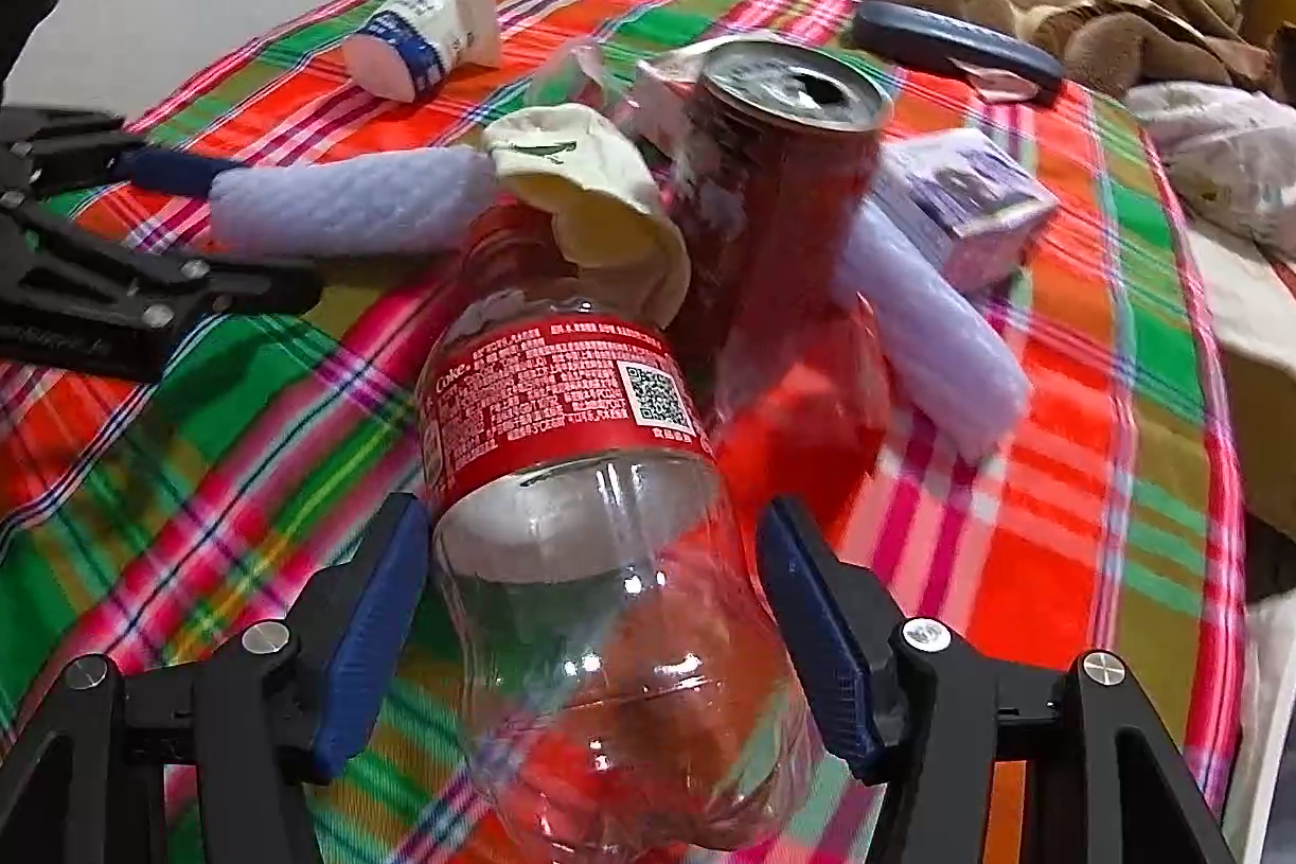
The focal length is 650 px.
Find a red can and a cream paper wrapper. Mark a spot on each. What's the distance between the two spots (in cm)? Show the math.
Red can: at (770, 206), depth ≈ 14.1 cm
Cream paper wrapper: at (590, 194), depth ≈ 16.0 cm
Gap across the image ≈ 4.1 cm
Depth gap = 16.0 - 14.1 = 1.9 cm
Distance = sqrt(gap across the image^2 + depth gap^2) = sqrt(4.1^2 + 1.9^2) = 4.5 cm
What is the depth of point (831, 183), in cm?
13.3
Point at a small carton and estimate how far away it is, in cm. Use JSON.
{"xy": [973, 206], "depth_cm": 19.1}
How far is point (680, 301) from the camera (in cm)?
16.4
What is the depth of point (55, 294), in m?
0.114
